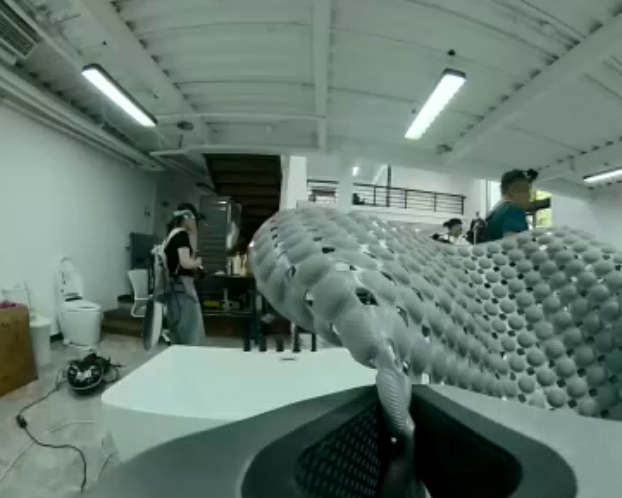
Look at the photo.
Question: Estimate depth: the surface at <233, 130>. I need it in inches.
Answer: 149 in

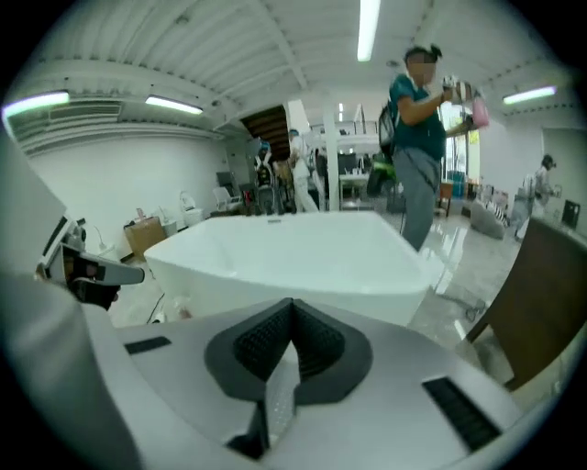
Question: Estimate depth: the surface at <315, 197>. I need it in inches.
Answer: 105 in

